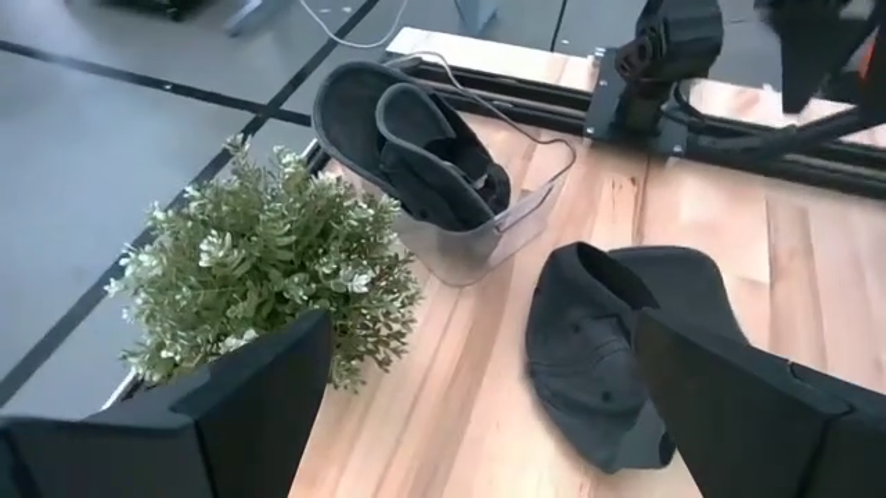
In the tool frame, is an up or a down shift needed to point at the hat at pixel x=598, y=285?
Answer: Down
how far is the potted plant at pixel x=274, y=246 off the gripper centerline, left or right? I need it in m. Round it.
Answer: Left 0.11 m
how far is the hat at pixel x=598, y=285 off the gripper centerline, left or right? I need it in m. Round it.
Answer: Right 0.13 m
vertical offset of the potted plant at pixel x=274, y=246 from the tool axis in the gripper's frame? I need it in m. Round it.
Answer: Down 0.03 m
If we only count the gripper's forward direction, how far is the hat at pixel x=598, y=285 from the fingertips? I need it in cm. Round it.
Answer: Approx. 28 cm
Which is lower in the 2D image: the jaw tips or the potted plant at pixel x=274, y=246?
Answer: The jaw tips
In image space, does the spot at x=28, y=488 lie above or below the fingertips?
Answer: Below
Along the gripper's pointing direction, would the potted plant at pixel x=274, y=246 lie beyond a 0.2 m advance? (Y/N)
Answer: N
